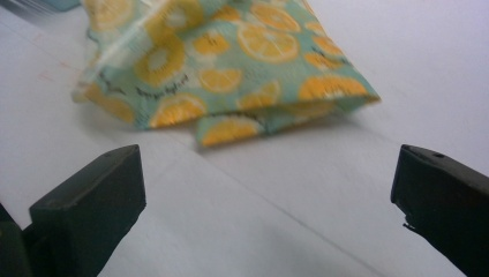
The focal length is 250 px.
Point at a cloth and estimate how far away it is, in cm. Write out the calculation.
Position in the image: (231, 64)
Opposite edges: (84, 72), (356, 72)
Span in pixels = 356 − 84 = 272 px
Actual span ≈ 20.1 cm
Distance from the camera = focal length × actual span ÷ span in pixels = 250 × 20.1 ÷ 272 = 18.5 cm
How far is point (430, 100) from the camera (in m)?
0.212
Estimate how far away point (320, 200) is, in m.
0.163
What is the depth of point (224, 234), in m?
0.152
